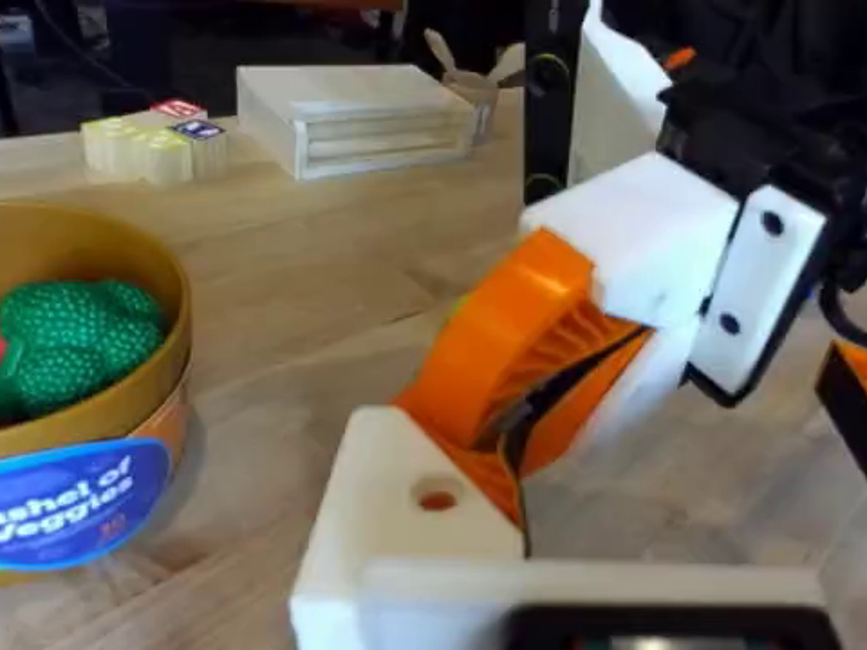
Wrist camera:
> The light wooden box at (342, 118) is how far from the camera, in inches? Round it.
about 22 in
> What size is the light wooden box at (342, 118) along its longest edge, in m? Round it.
about 0.21 m
